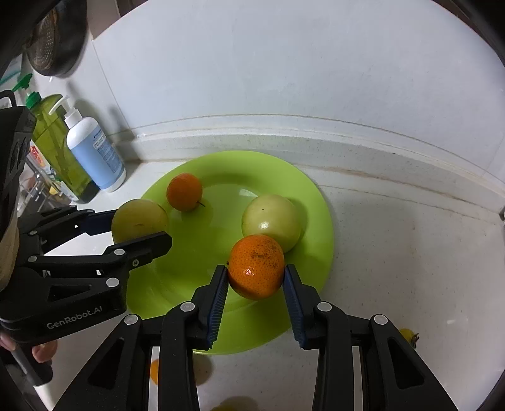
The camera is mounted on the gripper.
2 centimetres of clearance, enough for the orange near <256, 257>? no
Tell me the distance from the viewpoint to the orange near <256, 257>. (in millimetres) 105
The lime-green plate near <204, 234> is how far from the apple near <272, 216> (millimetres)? 81
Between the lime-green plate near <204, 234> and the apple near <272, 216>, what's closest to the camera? apple
